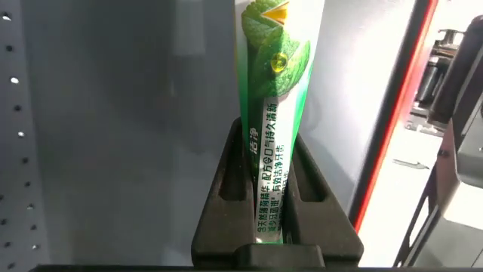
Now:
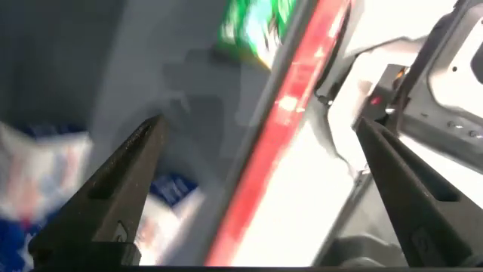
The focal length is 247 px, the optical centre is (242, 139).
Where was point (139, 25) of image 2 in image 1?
[186, 187]
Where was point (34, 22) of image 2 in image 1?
[77, 197]
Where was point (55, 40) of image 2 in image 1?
[103, 210]
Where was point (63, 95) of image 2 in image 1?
[126, 255]
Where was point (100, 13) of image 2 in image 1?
[141, 180]
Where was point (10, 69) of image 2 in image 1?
[68, 240]
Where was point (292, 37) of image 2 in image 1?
[357, 184]
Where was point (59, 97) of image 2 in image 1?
[123, 257]
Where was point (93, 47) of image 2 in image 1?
[143, 211]
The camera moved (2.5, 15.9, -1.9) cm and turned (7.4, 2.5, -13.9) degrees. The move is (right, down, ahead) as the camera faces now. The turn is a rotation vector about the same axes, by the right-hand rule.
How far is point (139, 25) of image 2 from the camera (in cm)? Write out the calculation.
Same point in image 1: (186, 187)
Lens distortion: small
Corrected for the turn = (186, 187) rotated by (-7.4, -2.5, 13.9) degrees = (158, 205)
Shift in y = 205 - 25 = 180 px
Pixels from centre = 205 - 139 = 66 px
Depth = (focal length × move down - pixels from centre × move ahead) / shift = (247 × 15.9 - 66 × (-1.9)) / 180 = (3927.3 - (-125.4)) / 180 = 4052.7 / 180 = 22.5 cm
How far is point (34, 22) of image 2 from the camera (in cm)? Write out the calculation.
Same point in image 1: (77, 197)
Lens distortion: small
Corrected for the turn = (77, 197) rotated by (-7.4, -2.5, 13.9) degrees = (42, 188)
Shift in y = 188 - 22 = 166 px
Pixels from centre = 188 - 139 = 49 px
Depth = (focal length × move down - pixels from centre × move ahead) / shift = (247 × 15.9 - 49 × (-1.9)) / 166 = (3927.3 - (-93.1)) / 166 = 4020.4 / 166 = 24.2 cm
